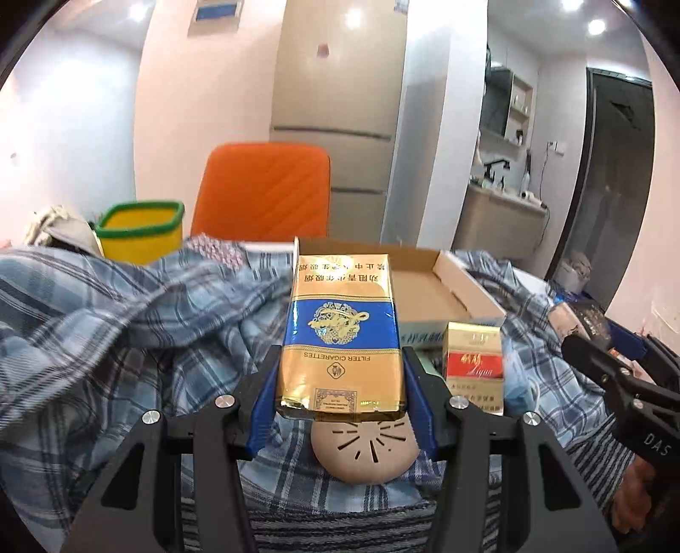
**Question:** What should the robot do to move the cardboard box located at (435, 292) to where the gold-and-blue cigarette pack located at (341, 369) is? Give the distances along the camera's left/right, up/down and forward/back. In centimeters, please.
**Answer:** left: 14.2, then down: 2.1, then back: 26.9

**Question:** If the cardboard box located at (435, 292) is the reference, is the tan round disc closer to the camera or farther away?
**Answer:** closer

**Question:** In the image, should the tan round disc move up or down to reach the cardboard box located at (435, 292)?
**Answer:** up

